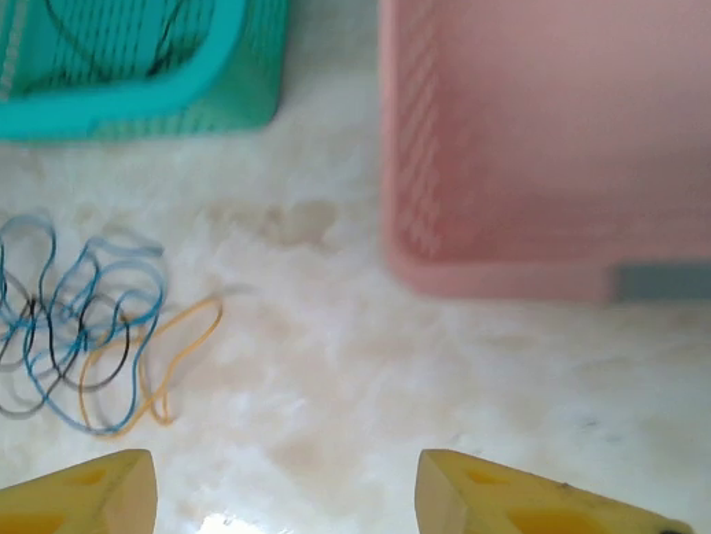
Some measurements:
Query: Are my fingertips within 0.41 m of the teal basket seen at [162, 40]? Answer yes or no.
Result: Yes.
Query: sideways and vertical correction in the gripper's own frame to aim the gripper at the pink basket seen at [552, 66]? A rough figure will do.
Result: To center the pink basket seen at [552, 66] on the tool axis, the gripper moves 12 cm right and 5 cm up.
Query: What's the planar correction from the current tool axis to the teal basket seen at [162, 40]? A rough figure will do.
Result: The alignment correction needed for the teal basket seen at [162, 40] in gripper coordinates is 7 cm left and 6 cm up.
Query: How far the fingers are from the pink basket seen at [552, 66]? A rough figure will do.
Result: The pink basket seen at [552, 66] is located 23 cm from the end effector's fingertips.
